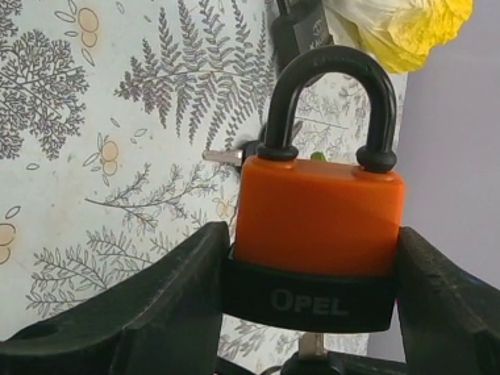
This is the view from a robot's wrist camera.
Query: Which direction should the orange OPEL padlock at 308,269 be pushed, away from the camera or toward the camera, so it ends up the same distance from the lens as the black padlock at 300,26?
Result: away from the camera
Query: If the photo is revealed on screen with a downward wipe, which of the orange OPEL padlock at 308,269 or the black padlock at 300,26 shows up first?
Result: the black padlock
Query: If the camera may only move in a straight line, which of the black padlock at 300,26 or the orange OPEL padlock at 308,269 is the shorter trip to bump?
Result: the orange OPEL padlock
